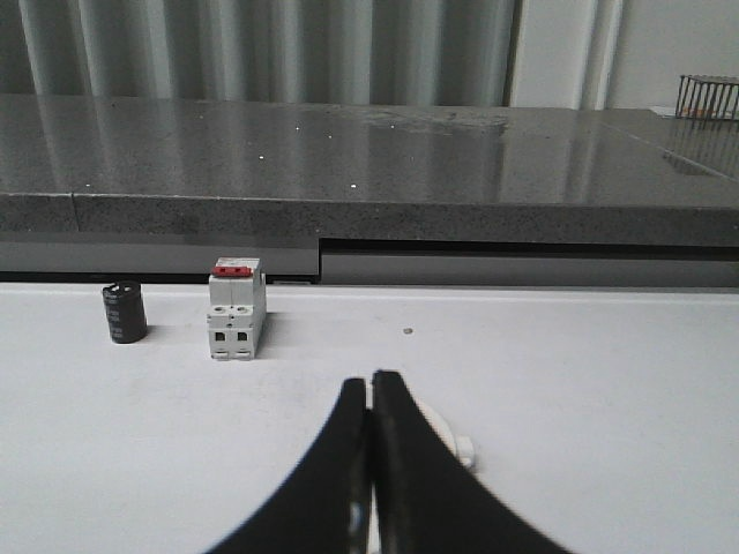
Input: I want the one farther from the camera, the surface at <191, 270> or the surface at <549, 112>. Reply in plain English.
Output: The surface at <549, 112>, by depth.
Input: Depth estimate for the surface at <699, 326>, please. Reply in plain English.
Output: About 538mm.
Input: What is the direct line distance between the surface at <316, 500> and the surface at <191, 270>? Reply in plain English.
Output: Close to 542mm.
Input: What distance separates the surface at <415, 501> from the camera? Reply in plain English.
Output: The camera is 71mm from the surface at <415, 501>.
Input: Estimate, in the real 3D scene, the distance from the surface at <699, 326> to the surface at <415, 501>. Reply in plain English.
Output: Roughly 560mm.
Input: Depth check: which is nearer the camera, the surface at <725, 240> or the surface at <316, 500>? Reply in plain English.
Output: The surface at <316, 500>, it seems.
